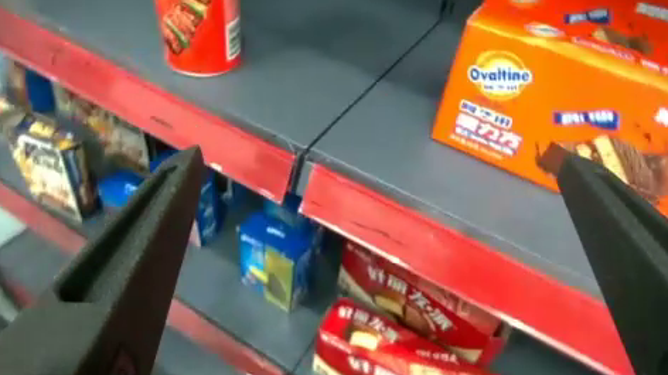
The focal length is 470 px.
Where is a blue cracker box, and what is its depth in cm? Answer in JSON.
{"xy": [276, 244], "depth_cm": 63.2}
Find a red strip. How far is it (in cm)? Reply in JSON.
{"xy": [251, 162], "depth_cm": 36.6}
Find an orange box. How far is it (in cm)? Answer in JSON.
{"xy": [600, 2], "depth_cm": 42.3}
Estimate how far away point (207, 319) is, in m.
0.690
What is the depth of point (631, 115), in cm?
29.5
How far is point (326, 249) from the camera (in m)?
0.774
